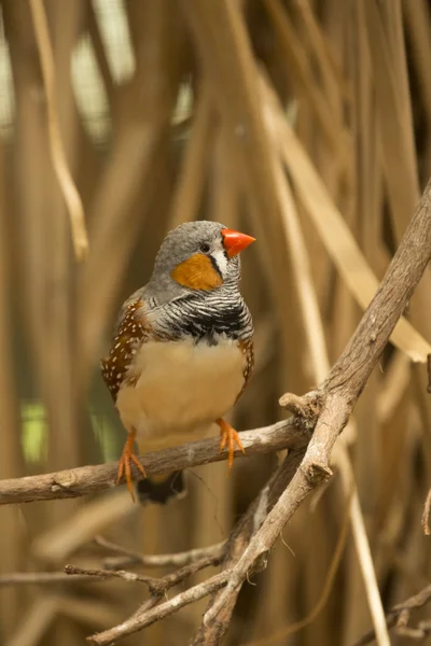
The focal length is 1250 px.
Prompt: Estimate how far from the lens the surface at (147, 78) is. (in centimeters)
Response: It's 51.1 centimeters away.

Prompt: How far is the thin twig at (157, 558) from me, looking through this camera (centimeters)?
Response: Approximately 43.7 centimeters.

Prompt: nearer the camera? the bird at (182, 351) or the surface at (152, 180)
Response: The bird at (182, 351) sits closer.

